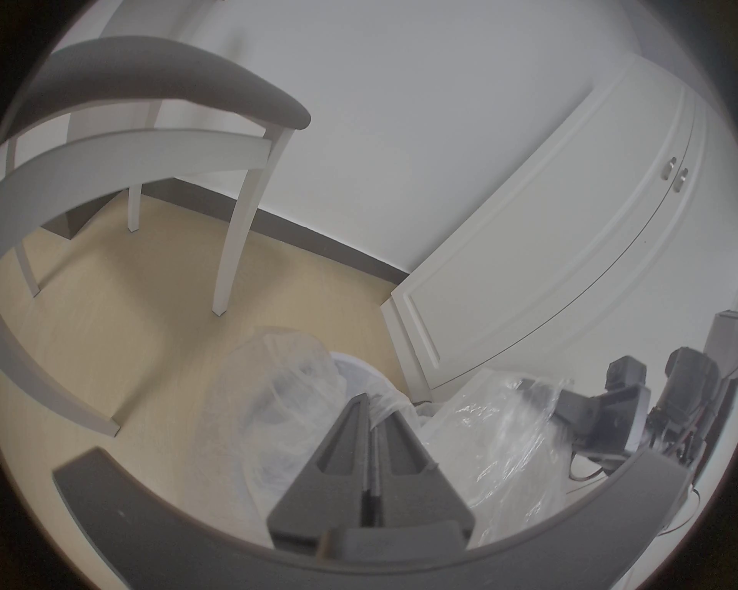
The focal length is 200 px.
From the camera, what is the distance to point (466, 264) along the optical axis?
563 mm

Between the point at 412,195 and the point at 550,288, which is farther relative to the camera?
the point at 412,195

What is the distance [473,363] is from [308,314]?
1.597ft

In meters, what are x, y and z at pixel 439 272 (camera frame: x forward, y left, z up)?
(0.635, -0.235, 0.074)

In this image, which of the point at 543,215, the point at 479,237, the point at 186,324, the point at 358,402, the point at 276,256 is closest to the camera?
the point at 358,402

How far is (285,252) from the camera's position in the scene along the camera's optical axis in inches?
27.04

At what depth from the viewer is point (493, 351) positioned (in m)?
0.443

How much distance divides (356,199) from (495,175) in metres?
0.617

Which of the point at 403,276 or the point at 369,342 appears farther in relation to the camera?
the point at 403,276

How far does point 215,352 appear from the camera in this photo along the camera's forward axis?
0.341 metres

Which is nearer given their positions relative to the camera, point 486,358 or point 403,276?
point 486,358

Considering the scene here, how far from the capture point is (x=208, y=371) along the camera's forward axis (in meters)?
0.310

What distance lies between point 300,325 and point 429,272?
1.481 feet

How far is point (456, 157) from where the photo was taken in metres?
0.605

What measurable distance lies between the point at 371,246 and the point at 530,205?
0.608 metres

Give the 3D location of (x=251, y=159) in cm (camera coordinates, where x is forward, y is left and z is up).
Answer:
(18.1, 13.4, 15.6)

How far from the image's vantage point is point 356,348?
61.1 cm

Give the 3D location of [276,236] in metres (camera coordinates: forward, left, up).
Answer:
(0.684, 0.342, 0.221)

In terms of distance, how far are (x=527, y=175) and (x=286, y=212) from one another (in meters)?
0.794

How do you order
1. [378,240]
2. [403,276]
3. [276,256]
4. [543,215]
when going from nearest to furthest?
[543,215] < [276,256] < [378,240] < [403,276]

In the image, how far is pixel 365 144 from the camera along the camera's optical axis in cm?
52.3

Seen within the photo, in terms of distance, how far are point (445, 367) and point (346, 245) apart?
589 mm

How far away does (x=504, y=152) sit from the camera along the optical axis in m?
0.602
